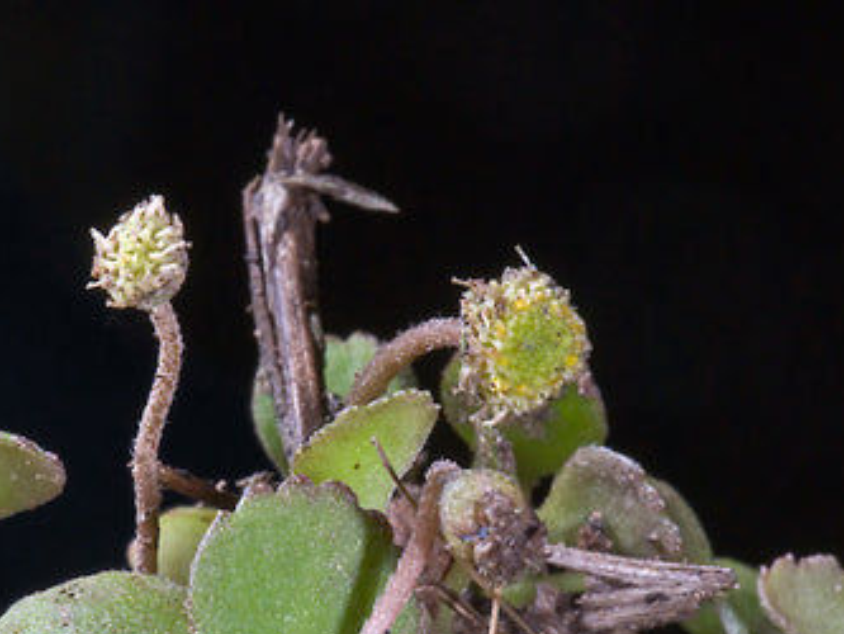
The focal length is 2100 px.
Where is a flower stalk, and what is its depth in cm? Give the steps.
Pixel: (148, 290)
Opposite edges: (145, 201), (153, 571)
Size in the image = √((153 − 145)² + (571 − 201)²) = 370 px
True size ≈ 1.0 cm
Depth = focal length × true size / size in the image = 2100 × 1.0 / 370 = 5.7 cm
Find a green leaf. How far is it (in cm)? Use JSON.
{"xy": [285, 622], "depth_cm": 5.9}
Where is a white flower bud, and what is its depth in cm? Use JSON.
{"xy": [140, 257], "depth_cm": 5.8}
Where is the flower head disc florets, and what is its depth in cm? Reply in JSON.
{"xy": [518, 343], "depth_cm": 5.9}
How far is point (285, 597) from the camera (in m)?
0.059
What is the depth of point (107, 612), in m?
0.061
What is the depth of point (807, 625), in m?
0.069
